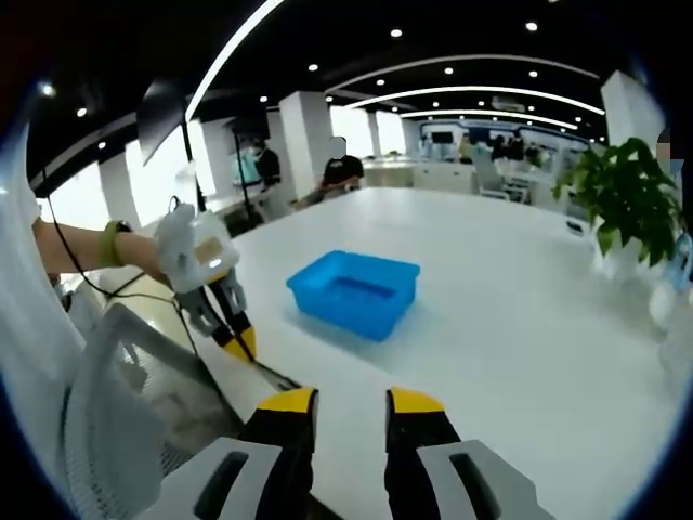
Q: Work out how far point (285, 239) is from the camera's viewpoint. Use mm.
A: 676 millimetres
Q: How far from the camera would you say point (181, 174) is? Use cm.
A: 73.9 centimetres
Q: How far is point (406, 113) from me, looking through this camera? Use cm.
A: 492.4 centimetres
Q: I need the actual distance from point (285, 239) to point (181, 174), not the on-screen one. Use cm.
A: 64.9 centimetres
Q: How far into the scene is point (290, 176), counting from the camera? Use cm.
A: 434.7 centimetres
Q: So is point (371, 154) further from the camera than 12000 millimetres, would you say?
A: no
